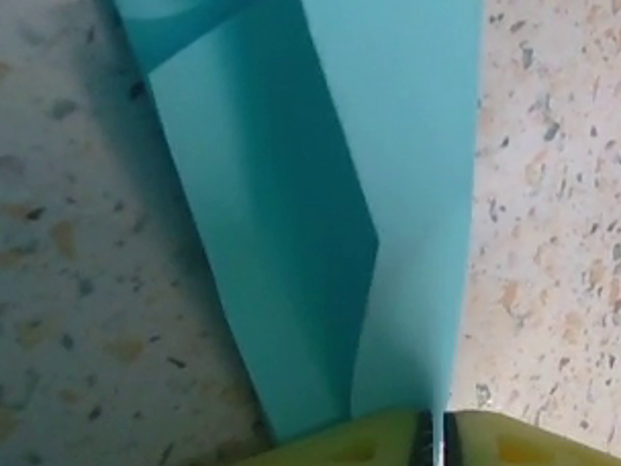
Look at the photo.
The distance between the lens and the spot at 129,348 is 2.9 in.
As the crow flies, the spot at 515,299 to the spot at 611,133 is 1.1 in.
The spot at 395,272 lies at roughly 3.2 in from the camera.
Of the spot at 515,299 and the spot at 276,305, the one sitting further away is the spot at 515,299.
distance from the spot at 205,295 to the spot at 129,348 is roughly 0.3 in
